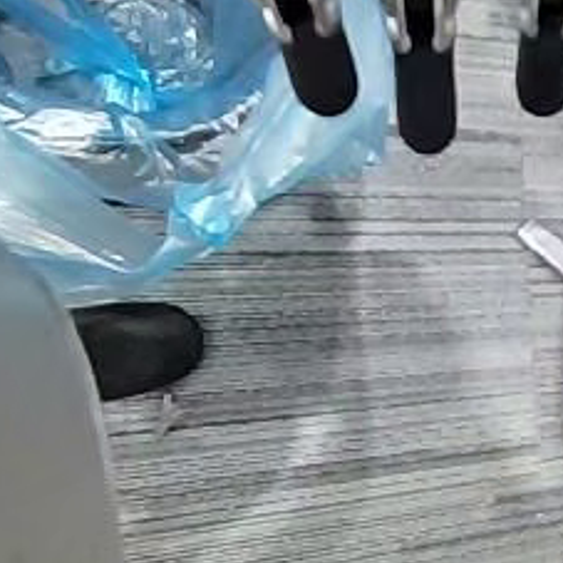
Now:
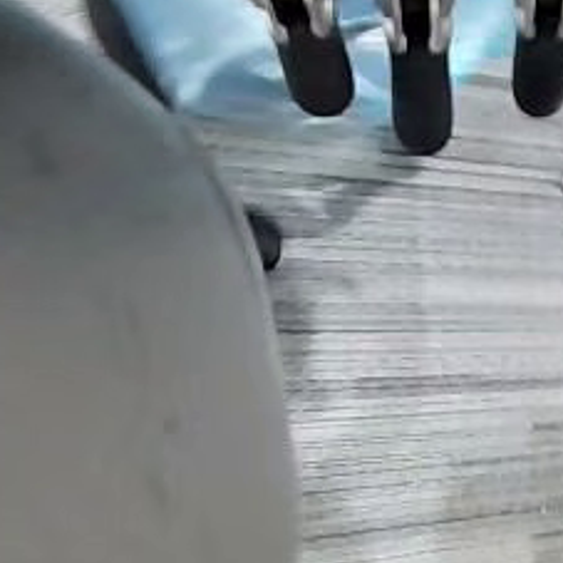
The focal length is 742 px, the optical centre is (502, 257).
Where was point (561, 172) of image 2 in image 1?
[517, 223]
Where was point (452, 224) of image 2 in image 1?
[394, 290]
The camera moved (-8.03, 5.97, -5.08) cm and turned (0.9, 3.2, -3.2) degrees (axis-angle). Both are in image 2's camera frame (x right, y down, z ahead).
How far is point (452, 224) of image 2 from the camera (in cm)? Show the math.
Match in image 1: (394, 290)
Lens distortion: small
Without the rotation = (394, 290) rotated by (-0.9, -3.2, 3.2) degrees = (349, 295)
Parallax in x = 349 - 452 = -103 px
Pixels from centre = 349 - 502 = -153 px
Depth = (focal length × move right - pixels from centre × move ahead) / parallax = (742 × (-8.03) - (-153) × (-5.08)) / (-103) = (-5958.26 - 777.24) / (-103) = -6735.5 / (-103) = 65.4 cm
